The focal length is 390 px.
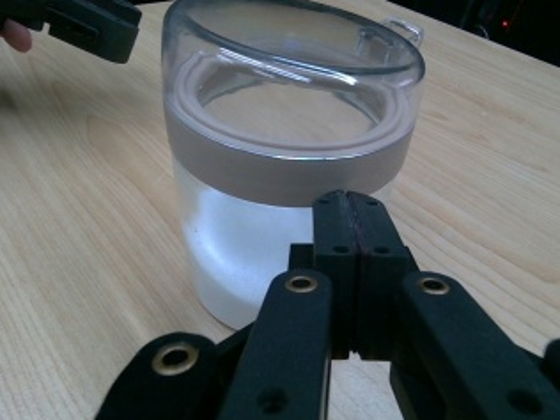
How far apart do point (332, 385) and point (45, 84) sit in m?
0.29

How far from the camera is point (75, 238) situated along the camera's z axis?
190mm

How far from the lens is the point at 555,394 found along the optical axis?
4.5 cm

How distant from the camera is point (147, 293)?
0.17 metres

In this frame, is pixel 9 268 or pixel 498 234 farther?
pixel 498 234

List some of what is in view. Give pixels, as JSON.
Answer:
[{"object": "jar", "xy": [284, 176]}]

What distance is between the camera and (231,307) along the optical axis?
14.9 cm

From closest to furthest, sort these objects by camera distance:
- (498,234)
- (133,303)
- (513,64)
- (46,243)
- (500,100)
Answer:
(133,303) < (46,243) < (498,234) < (500,100) < (513,64)

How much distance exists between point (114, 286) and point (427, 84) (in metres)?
0.31

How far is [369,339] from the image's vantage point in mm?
80

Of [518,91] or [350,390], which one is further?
[518,91]

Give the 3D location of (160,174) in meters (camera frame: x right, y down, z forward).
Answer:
(-0.068, -0.020, 0.228)

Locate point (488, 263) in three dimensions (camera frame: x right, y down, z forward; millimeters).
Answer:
(110, 28, 194)

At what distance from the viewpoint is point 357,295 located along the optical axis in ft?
0.27

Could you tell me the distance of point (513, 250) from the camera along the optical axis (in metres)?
0.20

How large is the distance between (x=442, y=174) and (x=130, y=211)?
0.19m

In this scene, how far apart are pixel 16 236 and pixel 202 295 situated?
96 millimetres

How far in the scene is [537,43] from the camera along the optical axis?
1.34 m
